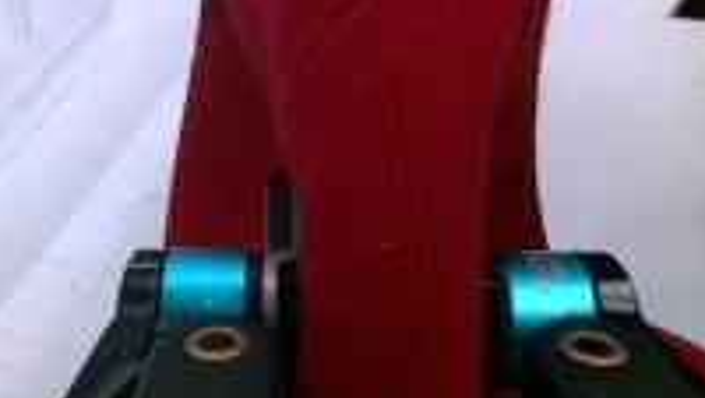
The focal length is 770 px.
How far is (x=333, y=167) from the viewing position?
0.076 meters

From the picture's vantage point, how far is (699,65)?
406mm

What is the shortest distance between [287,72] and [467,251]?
2.7cm

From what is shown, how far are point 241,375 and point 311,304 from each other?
0.011 metres

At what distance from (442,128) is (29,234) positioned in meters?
0.236

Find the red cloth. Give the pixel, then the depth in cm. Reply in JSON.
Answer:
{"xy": [382, 29], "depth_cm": 7.6}

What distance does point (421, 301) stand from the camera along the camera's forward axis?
0.073 metres

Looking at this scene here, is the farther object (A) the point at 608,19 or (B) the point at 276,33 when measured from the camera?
(A) the point at 608,19

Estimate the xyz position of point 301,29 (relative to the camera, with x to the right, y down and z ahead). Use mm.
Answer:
(-5, -18, 80)

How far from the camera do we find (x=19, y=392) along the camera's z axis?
22.8 centimetres

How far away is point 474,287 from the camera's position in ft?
0.247

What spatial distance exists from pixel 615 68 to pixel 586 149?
0.236ft

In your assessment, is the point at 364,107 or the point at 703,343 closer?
the point at 364,107

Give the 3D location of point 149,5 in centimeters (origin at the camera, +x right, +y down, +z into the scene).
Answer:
(-10.6, -10.1, 38.9)

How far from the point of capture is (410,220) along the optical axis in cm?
7.4

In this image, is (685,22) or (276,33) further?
(685,22)

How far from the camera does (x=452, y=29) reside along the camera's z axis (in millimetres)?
77

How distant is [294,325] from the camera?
0.086 meters
